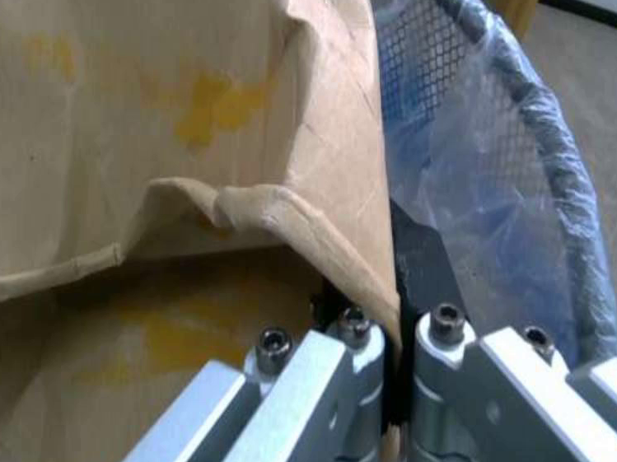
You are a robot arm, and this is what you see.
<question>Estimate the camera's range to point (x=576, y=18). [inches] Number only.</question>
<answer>62</answer>
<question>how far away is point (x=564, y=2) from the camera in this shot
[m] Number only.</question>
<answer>1.58</answer>
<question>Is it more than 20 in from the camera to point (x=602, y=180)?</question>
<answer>yes</answer>
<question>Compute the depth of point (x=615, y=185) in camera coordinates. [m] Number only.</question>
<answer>0.92</answer>
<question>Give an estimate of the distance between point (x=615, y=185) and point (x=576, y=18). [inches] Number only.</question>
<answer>37</answer>
